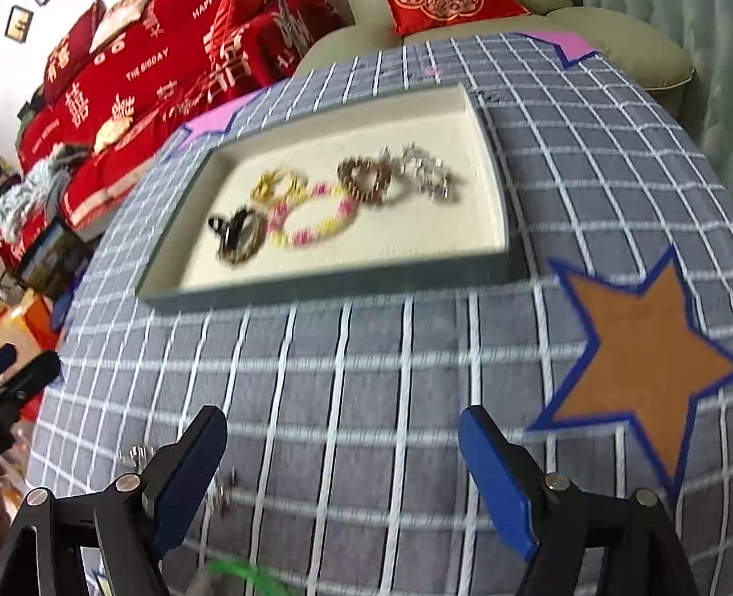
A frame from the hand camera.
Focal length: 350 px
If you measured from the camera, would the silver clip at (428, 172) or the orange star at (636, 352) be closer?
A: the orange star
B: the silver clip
A
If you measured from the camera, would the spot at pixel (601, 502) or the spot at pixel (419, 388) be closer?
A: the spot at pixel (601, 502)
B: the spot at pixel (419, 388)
A
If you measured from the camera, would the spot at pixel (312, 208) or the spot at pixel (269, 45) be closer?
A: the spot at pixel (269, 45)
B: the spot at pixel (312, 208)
B
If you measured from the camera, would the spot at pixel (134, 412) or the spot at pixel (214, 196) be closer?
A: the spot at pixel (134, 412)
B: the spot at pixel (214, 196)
A
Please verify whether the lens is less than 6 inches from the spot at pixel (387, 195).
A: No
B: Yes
A
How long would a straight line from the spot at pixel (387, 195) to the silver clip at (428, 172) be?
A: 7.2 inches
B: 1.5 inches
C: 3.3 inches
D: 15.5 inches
B
